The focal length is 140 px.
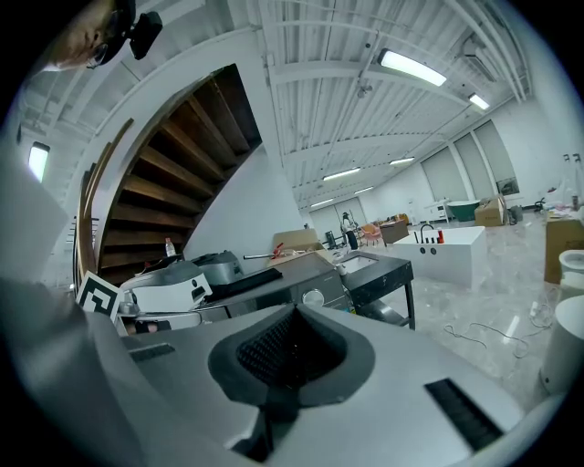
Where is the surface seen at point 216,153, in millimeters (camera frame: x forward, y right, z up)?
(1455, -975, 1021)

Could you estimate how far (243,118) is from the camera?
1373mm

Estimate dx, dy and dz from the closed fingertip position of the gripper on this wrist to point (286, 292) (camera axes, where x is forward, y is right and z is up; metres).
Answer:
(0.312, -0.019, -0.131)

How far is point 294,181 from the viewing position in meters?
4.168

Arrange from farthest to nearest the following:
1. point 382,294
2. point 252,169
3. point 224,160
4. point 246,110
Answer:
point 252,169
point 224,160
point 246,110
point 382,294

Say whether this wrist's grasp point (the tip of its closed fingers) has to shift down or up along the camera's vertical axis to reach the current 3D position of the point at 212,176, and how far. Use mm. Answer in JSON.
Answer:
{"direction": "up", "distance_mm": 838}

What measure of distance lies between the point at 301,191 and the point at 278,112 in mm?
3444

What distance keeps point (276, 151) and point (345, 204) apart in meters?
4.584

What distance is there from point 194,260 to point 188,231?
2.913 feet

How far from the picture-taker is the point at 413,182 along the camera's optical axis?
469.5cm

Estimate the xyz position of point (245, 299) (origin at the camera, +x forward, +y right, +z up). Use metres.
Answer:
(0.416, -0.162, -0.215)

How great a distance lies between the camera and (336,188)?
547.4 cm

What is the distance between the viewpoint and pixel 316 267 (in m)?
0.536

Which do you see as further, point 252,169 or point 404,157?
point 404,157

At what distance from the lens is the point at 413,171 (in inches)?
179.90

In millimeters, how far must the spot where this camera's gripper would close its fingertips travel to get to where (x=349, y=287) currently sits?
923

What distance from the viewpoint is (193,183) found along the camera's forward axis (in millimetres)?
1371

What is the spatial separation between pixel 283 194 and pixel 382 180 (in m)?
5.907

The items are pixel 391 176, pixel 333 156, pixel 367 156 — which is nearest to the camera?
pixel 333 156

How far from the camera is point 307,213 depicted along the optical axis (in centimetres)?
580.3

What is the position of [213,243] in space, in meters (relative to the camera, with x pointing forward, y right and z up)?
(1.882, -1.195, -0.127)

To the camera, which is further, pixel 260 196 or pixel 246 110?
pixel 260 196

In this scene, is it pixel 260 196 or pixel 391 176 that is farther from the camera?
pixel 391 176

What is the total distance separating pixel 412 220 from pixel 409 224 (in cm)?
46.2

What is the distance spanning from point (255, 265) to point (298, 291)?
5.314ft

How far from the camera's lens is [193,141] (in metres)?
1.113

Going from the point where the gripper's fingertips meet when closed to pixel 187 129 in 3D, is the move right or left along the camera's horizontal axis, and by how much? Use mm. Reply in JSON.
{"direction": "left", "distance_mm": 1025}
